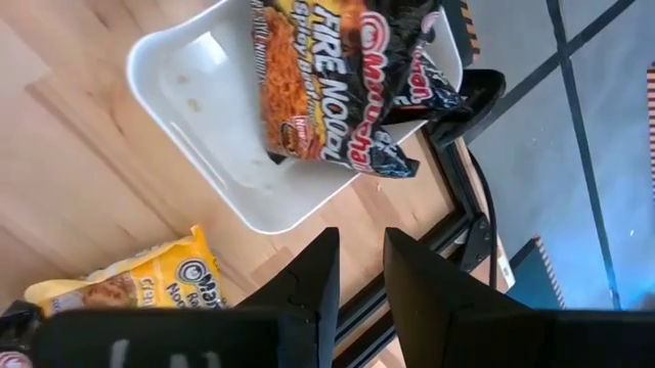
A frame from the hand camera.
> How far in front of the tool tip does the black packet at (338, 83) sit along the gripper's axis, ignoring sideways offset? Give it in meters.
about 0.108m
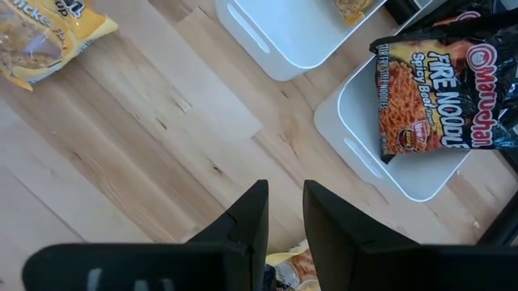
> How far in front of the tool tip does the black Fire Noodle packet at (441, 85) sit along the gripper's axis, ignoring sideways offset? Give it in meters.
about 0.153m
